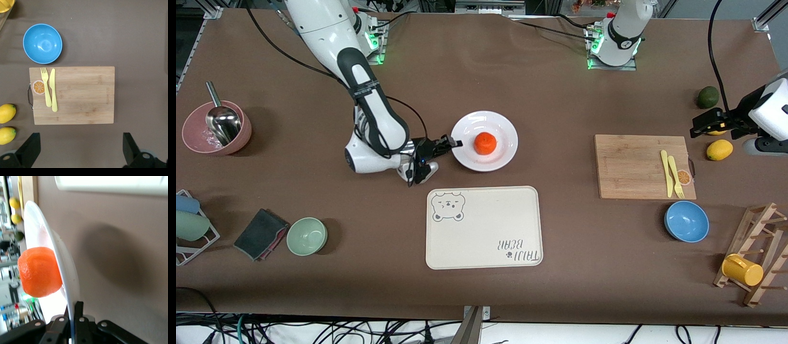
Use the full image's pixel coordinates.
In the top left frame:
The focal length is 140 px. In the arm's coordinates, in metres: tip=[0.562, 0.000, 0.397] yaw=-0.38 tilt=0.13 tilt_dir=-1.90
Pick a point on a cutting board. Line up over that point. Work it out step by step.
Cutting board: at (82, 99)
Going straight down, the gripper lands at: (87, 77)
Gap right in the image ≈ -0.020 m
Gap up in the image ≈ -0.089 m
Image right, in the arm's axes = (cos(yaw), sin(yaw)) = (cos(-0.38), sin(-0.38)) = (0.929, -0.371)
Image up, in the arm's axes = (-sin(yaw), cos(yaw)) = (0.371, 0.929)
Move = gap right × image right + gap up × image up = -0.020 × (0.929, -0.371) + (-0.089) × (0.371, 0.929) = (-0.052, -0.075) m
New position = tip + move = (0.562, 0.000) + (-0.052, -0.075) = (0.510, -0.075) m
Distance to move = √((-0.052)² + (-0.075)²) = 0.091 m
Lined up before the move (within 0.02 m)? 0.091 ≥ 0.02, so no
